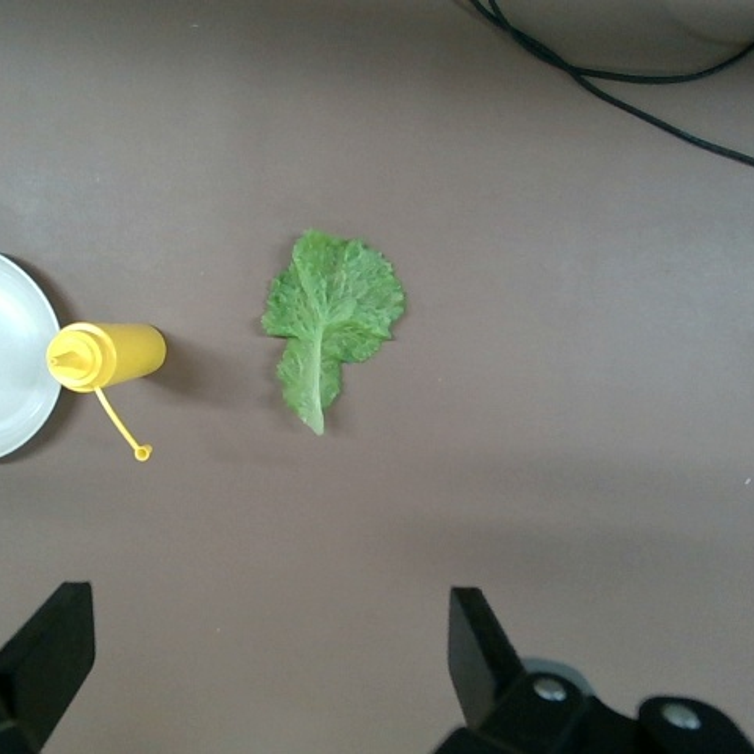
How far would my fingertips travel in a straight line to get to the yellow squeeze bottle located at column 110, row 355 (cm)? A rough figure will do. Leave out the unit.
30

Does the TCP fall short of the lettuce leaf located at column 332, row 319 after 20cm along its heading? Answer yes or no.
yes

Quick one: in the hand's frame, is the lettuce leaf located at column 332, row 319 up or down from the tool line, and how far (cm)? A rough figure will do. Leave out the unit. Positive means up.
7

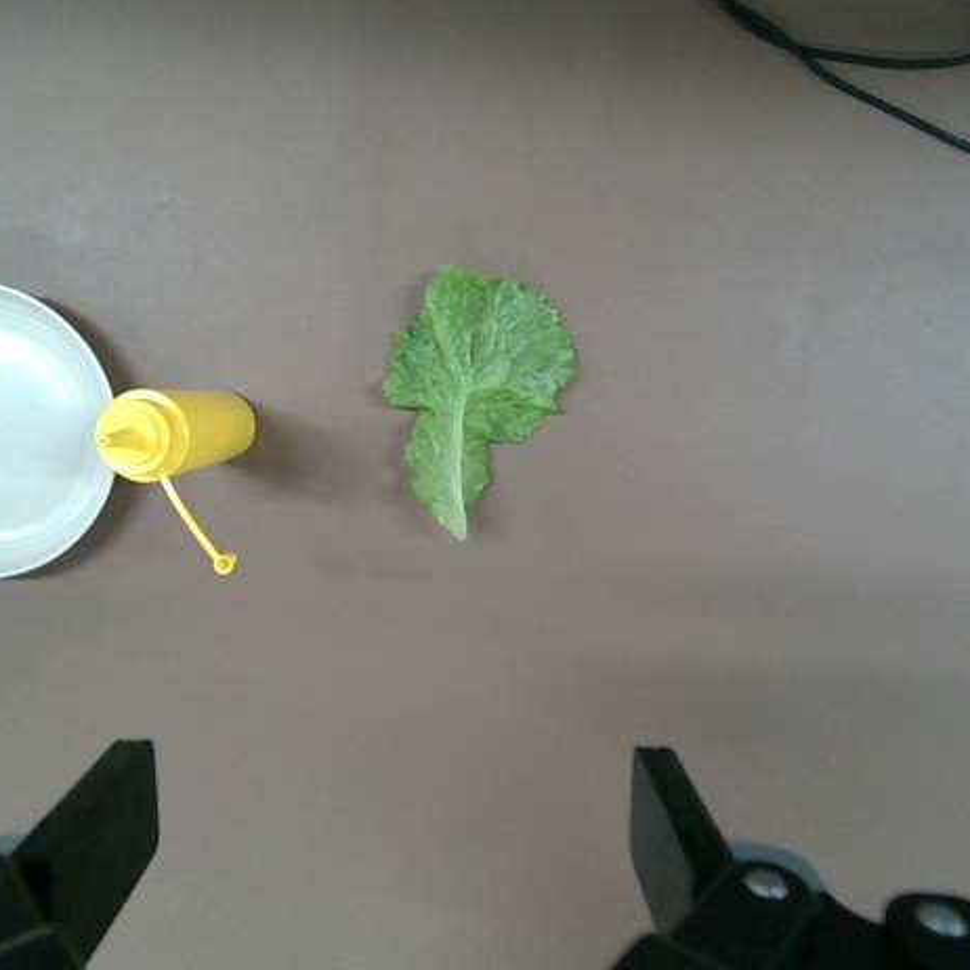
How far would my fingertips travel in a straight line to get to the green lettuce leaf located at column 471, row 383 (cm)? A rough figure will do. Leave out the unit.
38

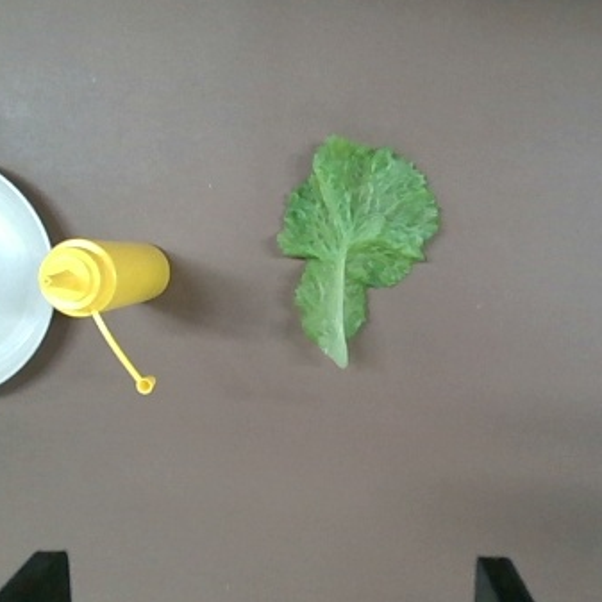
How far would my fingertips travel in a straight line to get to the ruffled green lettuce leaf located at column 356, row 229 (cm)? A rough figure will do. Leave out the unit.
39

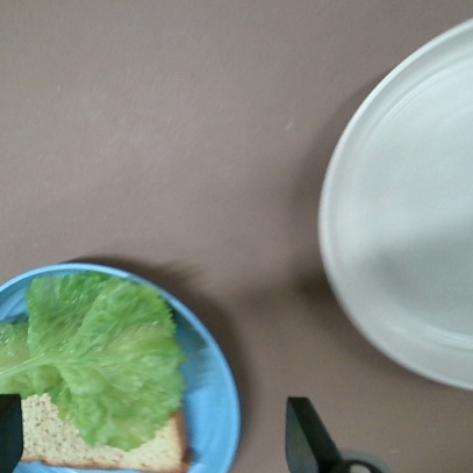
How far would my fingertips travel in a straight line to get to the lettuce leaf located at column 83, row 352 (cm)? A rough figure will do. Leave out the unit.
12

